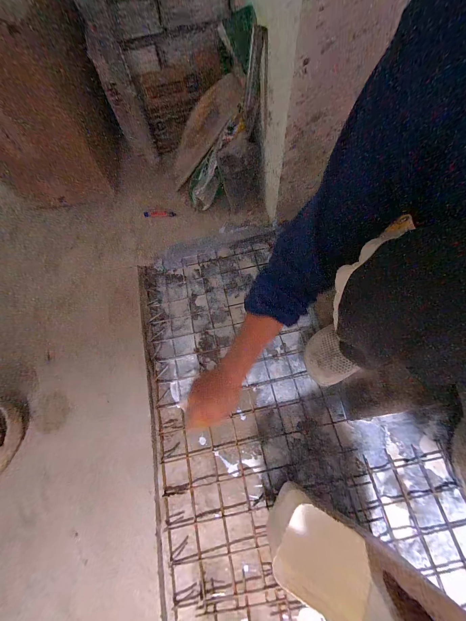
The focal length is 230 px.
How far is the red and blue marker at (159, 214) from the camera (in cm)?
74.4
